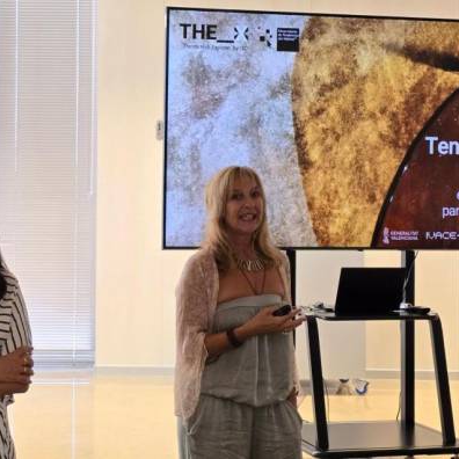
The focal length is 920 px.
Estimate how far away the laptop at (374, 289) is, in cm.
468.0
